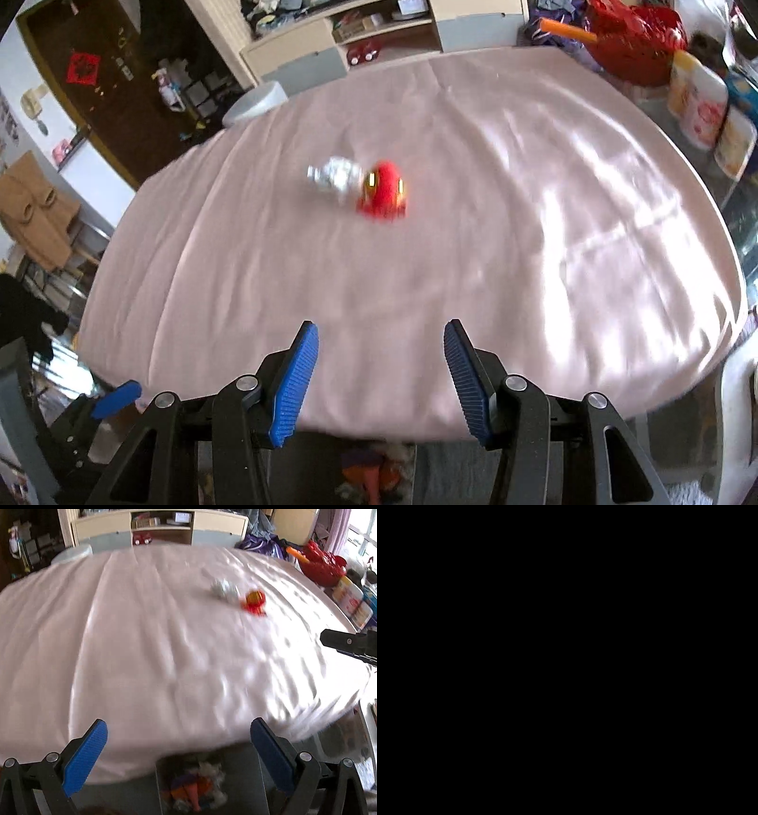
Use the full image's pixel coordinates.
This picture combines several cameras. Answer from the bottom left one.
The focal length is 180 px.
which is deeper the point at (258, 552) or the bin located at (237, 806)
point at (258, 552)
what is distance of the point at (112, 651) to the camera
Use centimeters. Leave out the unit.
19.7
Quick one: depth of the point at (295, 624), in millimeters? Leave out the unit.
273
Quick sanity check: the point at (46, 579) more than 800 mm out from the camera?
No.
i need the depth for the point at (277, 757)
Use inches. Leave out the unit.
2.7
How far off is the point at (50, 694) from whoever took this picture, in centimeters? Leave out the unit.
15.3
